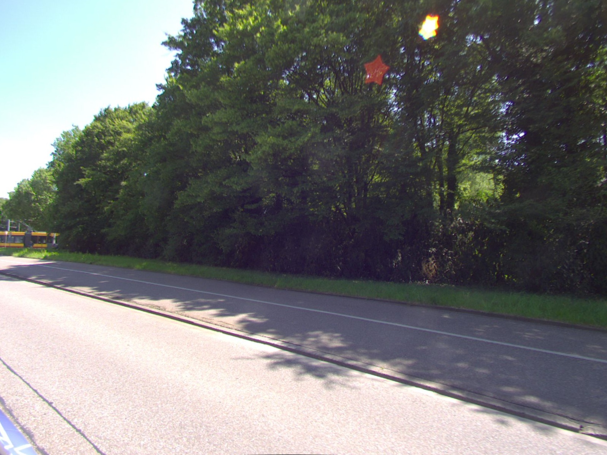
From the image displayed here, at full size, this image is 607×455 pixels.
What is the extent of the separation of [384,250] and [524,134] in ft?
23.0

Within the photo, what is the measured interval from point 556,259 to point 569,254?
1.72ft

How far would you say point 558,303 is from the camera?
7713 mm

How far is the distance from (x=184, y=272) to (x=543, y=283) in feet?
42.8

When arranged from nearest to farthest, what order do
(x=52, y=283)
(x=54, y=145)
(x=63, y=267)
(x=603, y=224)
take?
(x=603, y=224), (x=52, y=283), (x=63, y=267), (x=54, y=145)

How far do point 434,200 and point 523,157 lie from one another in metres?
2.75

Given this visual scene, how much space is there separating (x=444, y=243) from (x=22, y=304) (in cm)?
1500

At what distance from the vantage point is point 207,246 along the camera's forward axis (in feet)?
70.3

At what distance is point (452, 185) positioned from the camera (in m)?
20.2

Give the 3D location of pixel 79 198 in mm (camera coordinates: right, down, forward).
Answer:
(-26136, -3325, 43271)

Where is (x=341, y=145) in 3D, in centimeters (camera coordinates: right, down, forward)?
(125, -268, 1266)

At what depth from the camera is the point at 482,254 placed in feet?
51.6

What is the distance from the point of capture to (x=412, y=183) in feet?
49.0

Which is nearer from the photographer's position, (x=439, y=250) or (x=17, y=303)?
(x=17, y=303)

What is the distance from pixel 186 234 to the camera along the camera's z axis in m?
25.2

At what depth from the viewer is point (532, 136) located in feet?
46.6

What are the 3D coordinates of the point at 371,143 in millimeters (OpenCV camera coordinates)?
(2381, -2857, 13305)

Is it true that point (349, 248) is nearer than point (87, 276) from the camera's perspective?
No

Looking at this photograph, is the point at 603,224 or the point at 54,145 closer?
the point at 603,224

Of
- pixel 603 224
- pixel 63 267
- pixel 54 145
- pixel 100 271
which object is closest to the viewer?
pixel 603 224

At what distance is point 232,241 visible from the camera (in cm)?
2172

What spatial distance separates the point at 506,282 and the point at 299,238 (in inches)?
414

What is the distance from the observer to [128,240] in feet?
118
